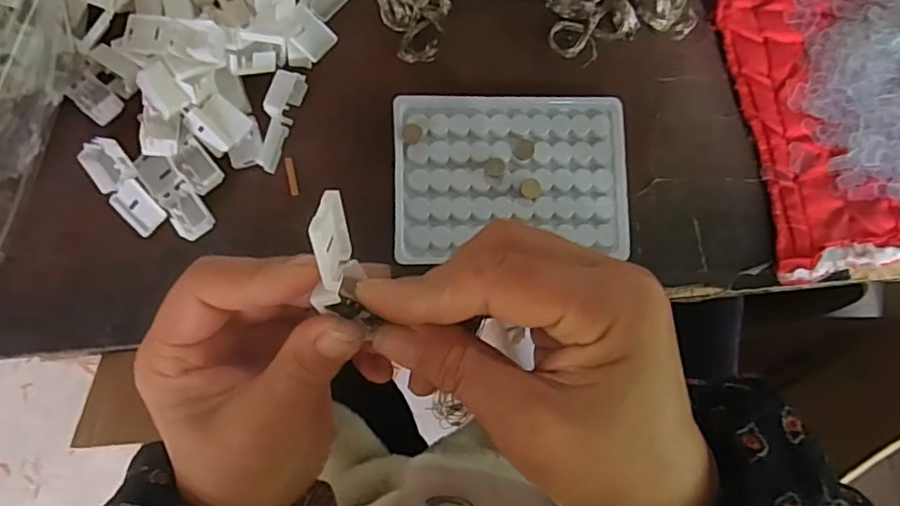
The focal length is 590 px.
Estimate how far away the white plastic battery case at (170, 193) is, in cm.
31.7
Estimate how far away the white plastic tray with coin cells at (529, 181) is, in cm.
33.2
